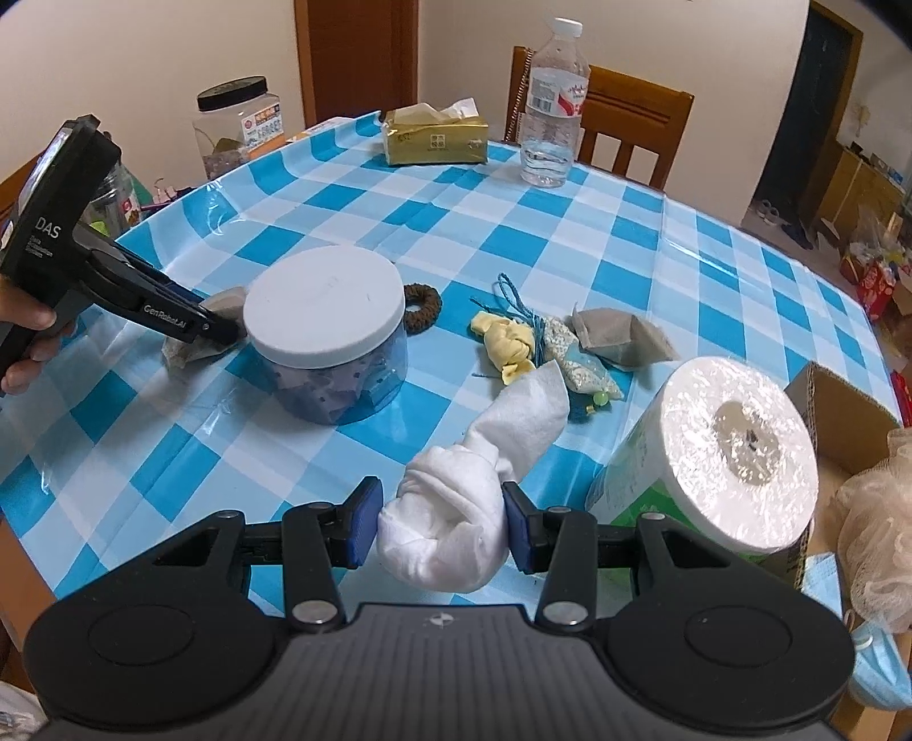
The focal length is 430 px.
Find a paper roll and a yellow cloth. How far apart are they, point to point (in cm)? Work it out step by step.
Paper roll: at (720, 451), depth ~ 15.1 cm
Yellow cloth: at (508, 338), depth ~ 29.3 cm
Gap in the image plane ~ 9.5 cm
Depth gap = 29.3 - 15.1 = 14.2 cm
Straight-line distance = sqrt(gap in the image plane**2 + depth gap**2) = sqrt(9.5**2 + 14.2**2) = 17.1 cm
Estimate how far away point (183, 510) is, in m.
0.227
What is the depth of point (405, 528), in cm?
12.5
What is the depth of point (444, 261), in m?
0.380
